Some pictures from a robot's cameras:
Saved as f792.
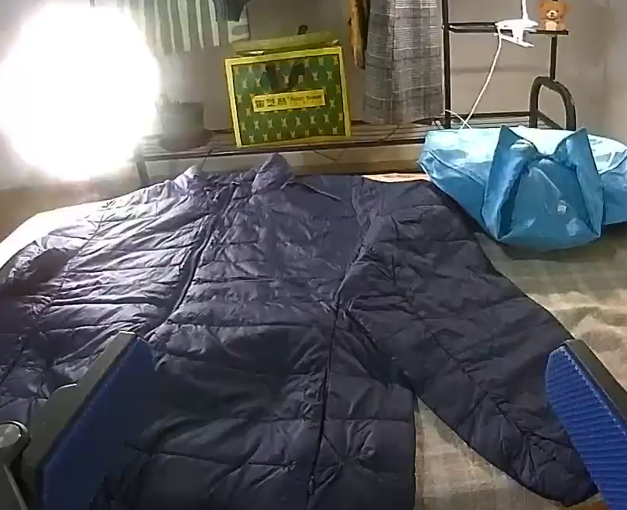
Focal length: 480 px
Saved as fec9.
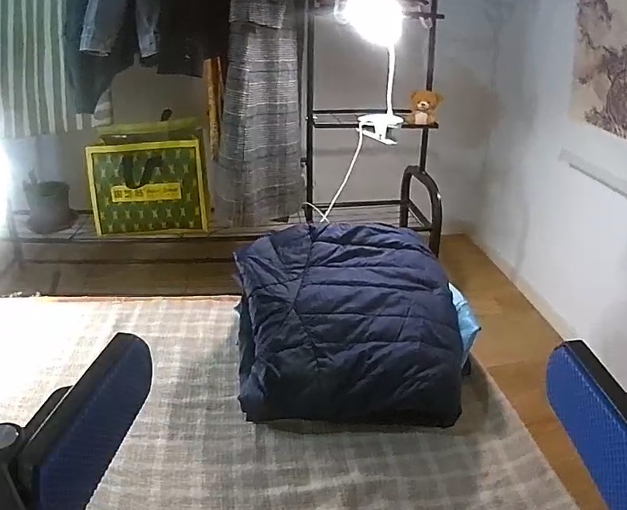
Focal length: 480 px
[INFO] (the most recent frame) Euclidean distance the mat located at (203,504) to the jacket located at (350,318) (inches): 11.6
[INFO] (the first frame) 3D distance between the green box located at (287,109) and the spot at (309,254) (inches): 28.6
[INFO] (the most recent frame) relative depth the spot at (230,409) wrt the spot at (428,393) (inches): 3.4
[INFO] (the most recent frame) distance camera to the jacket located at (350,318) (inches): 23.9
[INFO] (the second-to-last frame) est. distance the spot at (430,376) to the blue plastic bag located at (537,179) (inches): 12.7
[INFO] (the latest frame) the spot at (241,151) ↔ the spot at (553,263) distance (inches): 36.6
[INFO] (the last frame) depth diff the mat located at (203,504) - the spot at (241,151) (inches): -23.6
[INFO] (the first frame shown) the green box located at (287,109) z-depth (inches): 48.8
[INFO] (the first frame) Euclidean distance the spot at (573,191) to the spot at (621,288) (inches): 5.9
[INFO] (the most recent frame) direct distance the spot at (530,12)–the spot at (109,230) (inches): 56.0
